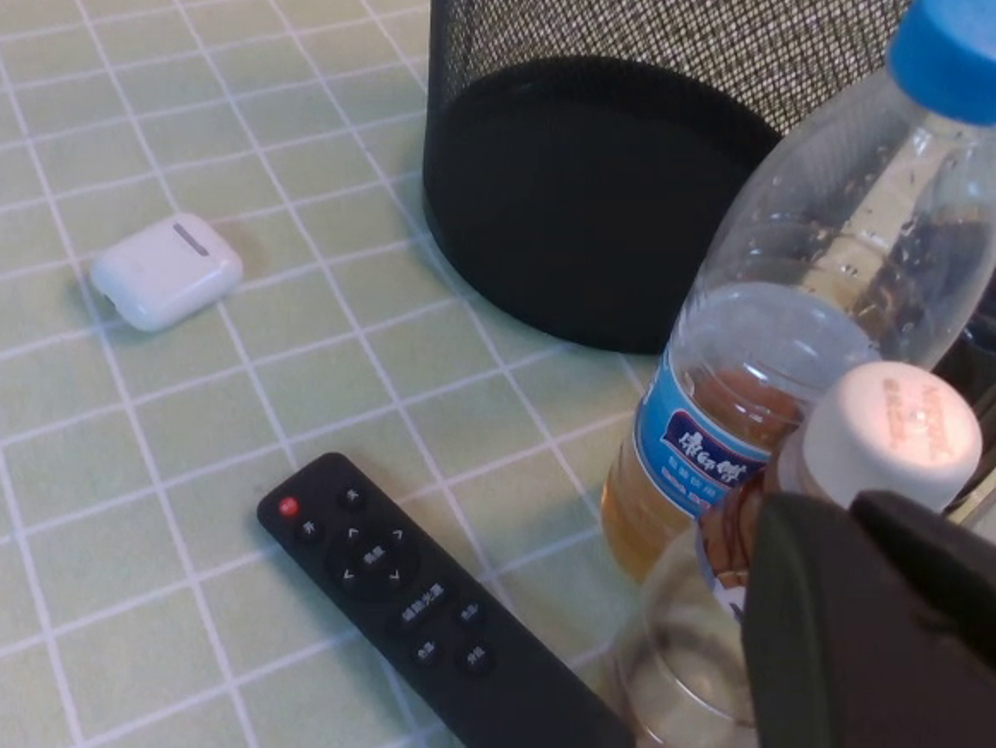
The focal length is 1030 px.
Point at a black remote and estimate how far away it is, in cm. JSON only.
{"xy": [499, 688], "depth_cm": 32.4}
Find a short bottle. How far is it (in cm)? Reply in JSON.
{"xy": [890, 429], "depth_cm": 21.3}
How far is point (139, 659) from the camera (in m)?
0.338
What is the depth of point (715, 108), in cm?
50.5
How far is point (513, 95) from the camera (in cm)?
52.1
